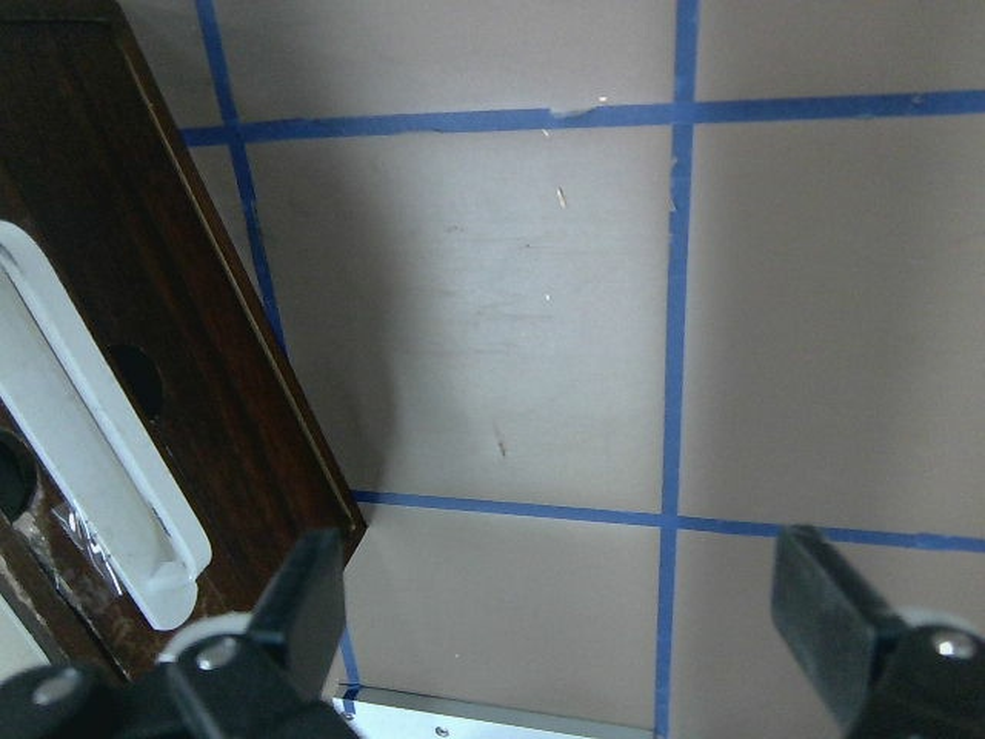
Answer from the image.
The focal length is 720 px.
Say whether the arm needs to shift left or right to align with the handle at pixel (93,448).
Left.
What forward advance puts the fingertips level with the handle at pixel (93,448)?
12.0 cm.
